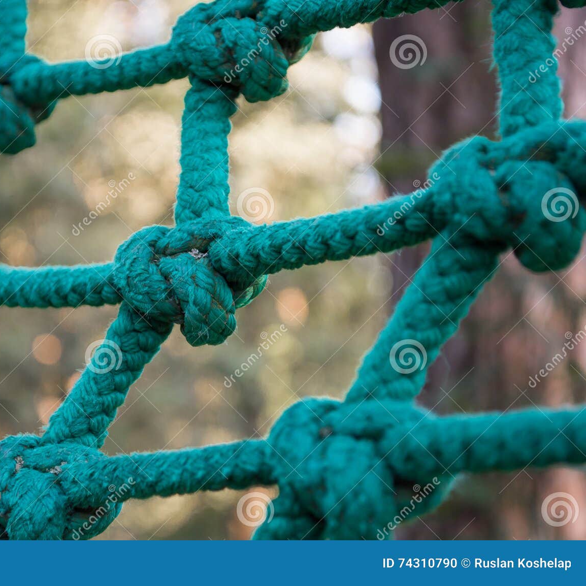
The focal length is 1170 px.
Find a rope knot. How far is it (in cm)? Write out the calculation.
Position in the image: (340, 471)
Edges: (256, 533), (425, 416)
Apparent size = √((425 - 256)² + (533 - 416)²) = 206 px
Actual size ≈ 6.8 cm
Distance = focal length · actual size / apparent size = 1170 · 6.8 / 206 = 38.6 cm
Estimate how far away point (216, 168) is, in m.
0.471
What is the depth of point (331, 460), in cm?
38.4
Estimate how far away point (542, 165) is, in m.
0.390
